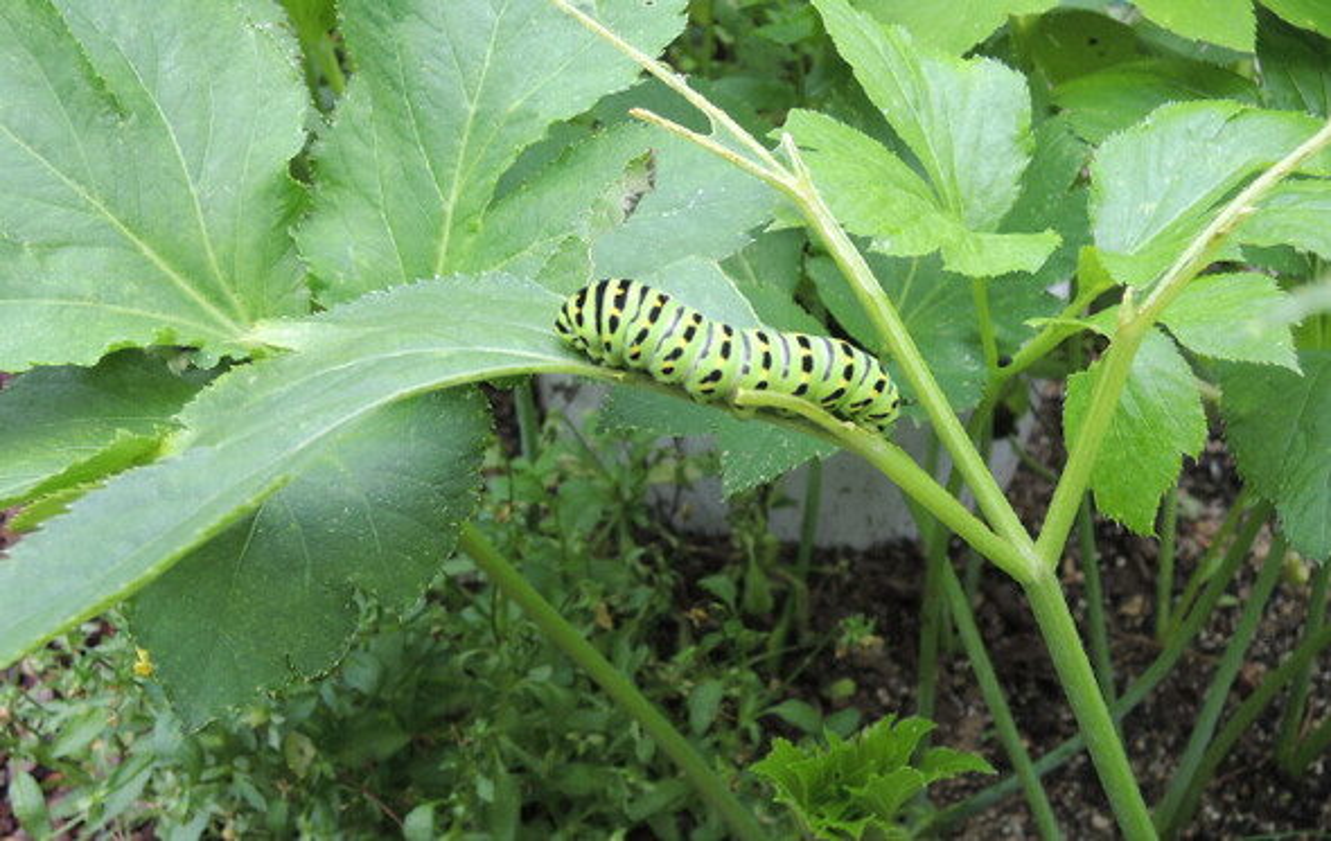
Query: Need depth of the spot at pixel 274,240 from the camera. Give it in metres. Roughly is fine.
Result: Depth: 0.28 metres.
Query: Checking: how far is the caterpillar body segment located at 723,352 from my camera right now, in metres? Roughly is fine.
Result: Maybe 0.24 metres.
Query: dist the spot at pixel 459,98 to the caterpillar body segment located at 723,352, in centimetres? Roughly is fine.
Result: Approximately 7 centimetres.
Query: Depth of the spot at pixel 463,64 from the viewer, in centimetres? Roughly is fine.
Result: I'd say 28 centimetres.
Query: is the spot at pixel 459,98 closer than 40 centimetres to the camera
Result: yep
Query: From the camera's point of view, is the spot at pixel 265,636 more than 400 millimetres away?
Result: nope
